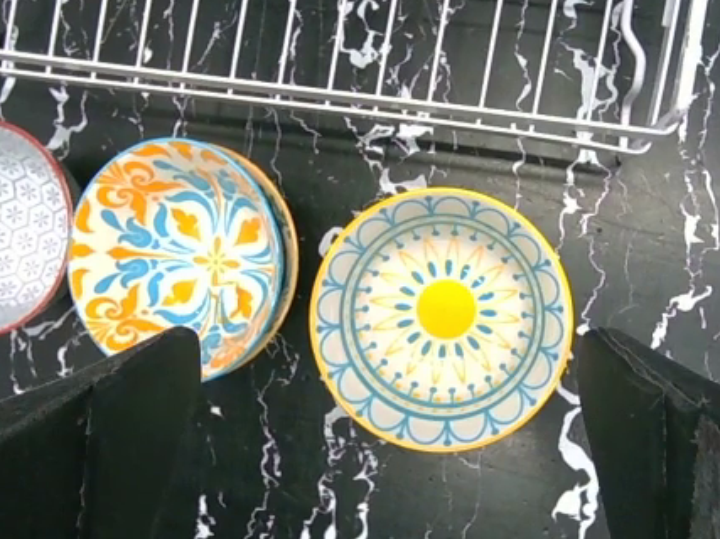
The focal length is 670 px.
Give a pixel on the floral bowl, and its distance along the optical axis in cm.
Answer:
(181, 260), 38.4 cm

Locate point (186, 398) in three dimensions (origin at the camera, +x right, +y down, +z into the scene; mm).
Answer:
(-37, 27, 145)

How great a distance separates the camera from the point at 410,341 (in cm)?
34.9

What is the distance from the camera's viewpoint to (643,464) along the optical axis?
0.107 meters

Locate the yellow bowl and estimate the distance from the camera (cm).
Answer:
[444, 319], 34.7 cm

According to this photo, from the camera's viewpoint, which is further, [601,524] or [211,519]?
[211,519]

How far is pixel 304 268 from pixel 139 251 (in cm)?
9.1

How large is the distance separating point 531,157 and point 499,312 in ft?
0.293

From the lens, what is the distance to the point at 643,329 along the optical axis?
0.347m

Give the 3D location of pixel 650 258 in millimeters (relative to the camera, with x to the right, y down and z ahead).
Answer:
(157, -6, 345)

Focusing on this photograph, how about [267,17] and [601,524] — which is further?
[267,17]

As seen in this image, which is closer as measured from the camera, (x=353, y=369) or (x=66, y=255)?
(x=353, y=369)

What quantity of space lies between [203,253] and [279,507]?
0.156m

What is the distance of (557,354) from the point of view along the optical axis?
29.7cm

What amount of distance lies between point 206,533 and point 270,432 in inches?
2.97

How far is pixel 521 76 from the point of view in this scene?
0.359m

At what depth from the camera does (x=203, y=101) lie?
0.403 m

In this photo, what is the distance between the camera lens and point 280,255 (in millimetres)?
317

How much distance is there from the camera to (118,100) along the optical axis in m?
0.416
